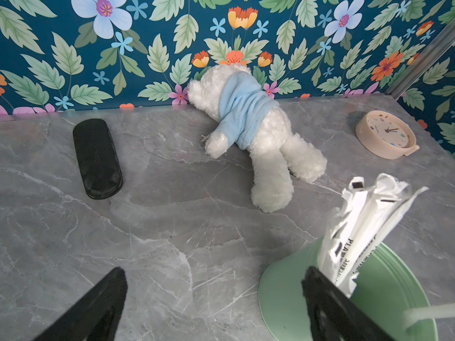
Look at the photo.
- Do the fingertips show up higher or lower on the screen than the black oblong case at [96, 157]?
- lower
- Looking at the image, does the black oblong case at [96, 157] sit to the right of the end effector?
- no
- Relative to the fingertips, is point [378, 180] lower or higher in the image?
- higher
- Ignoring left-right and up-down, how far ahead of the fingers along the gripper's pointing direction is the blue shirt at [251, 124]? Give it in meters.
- 0.288 meters
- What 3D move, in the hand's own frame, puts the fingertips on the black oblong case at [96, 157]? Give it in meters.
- left by 0.211 meters, then down by 0.059 meters, then forward by 0.251 meters
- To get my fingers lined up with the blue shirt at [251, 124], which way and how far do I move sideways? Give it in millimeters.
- right by 59 millimeters
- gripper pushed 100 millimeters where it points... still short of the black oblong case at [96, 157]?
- yes
